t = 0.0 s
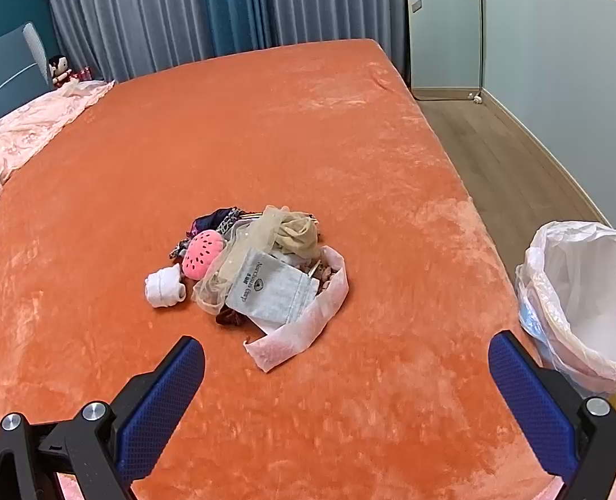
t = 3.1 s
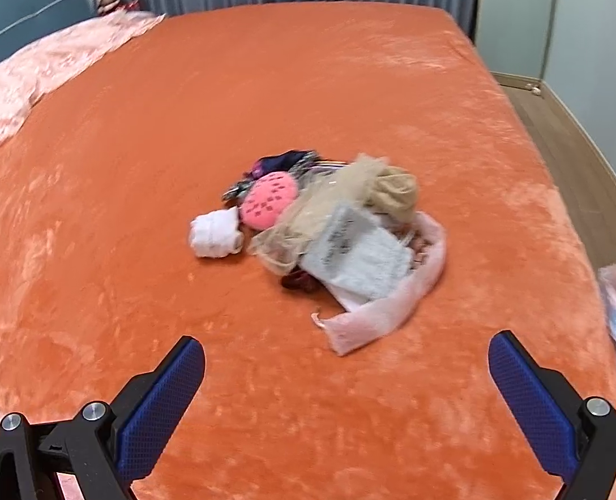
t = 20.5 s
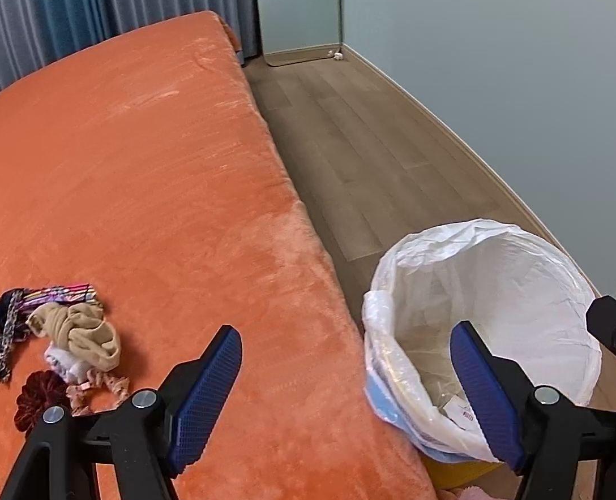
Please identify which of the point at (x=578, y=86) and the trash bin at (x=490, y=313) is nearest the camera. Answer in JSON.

{"result": "trash bin at (x=490, y=313)"}

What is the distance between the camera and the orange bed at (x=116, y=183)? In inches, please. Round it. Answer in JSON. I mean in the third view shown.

{"result_in": 19}

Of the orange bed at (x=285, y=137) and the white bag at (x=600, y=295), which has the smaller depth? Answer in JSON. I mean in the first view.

{"result": "white bag"}

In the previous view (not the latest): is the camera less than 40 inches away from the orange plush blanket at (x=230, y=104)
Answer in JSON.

{"result": true}

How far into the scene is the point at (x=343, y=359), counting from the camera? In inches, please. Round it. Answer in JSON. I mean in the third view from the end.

{"result_in": 15}

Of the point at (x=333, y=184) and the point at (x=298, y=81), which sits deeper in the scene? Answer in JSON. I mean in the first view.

{"result": "point at (x=298, y=81)"}

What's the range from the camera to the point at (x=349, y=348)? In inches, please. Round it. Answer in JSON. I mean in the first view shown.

{"result_in": 15}

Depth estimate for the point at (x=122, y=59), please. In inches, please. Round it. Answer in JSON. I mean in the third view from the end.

{"result_in": 74}

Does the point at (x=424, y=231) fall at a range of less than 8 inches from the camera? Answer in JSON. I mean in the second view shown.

{"result": false}

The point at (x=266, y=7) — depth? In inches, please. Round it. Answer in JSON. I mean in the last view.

{"result_in": 65}

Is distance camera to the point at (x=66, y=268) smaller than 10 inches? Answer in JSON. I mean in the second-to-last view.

{"result": false}

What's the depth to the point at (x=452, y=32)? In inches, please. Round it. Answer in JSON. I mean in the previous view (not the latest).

{"result_in": 37}

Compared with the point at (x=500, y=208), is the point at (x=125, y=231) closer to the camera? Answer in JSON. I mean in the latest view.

{"result": true}

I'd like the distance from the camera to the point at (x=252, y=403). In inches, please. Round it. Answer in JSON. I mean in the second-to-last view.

{"result_in": 11}

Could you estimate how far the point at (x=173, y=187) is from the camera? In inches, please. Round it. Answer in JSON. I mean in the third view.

{"result_in": 19}

